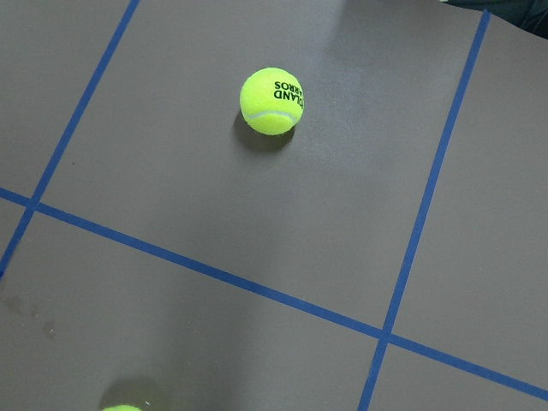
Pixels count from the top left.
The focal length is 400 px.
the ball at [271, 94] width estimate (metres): 0.065
